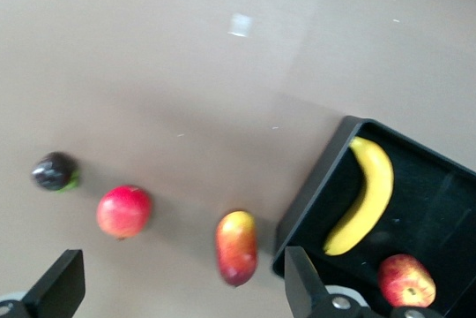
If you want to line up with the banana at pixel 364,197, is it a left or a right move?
right
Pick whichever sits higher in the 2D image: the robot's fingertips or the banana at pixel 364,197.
the banana at pixel 364,197
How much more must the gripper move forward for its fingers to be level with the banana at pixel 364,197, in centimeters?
32
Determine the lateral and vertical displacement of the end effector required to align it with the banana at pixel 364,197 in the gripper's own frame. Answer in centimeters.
right by 23 / down by 7
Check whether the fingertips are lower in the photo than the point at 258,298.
no
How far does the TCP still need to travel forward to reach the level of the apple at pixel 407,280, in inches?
12
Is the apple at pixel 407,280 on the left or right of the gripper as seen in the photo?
right
